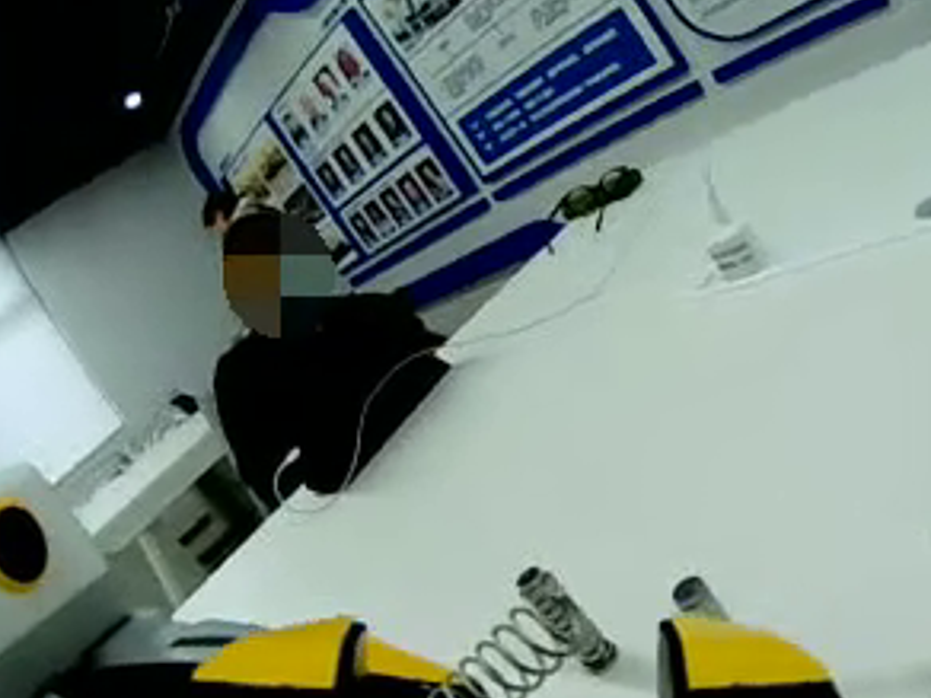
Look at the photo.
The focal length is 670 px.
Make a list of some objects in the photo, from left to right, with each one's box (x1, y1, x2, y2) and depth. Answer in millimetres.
metal cylinder: [517, 567, 619, 673]; 243 mm
white charger: [705, 163, 765, 280]; 510 mm

